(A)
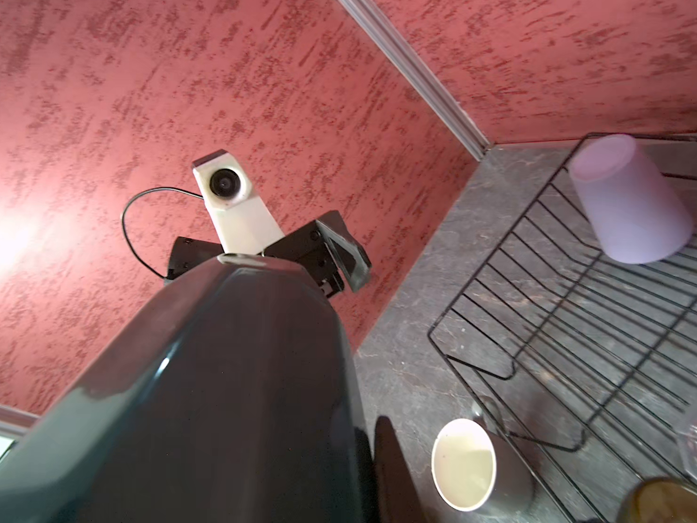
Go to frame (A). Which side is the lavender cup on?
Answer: Right.
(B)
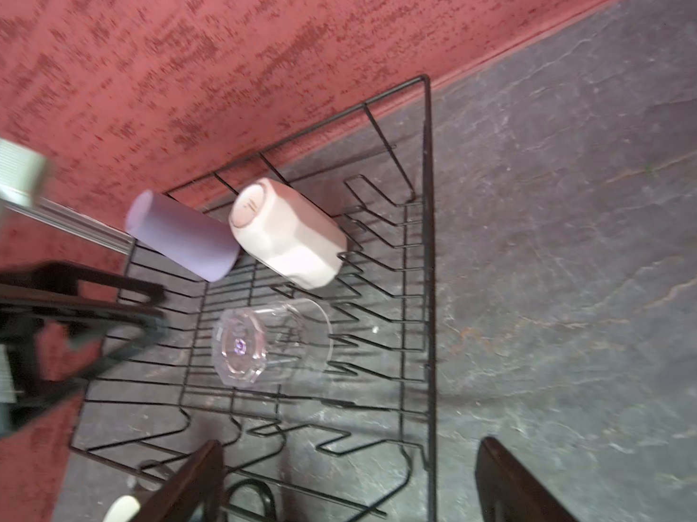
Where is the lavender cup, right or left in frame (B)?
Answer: Left.
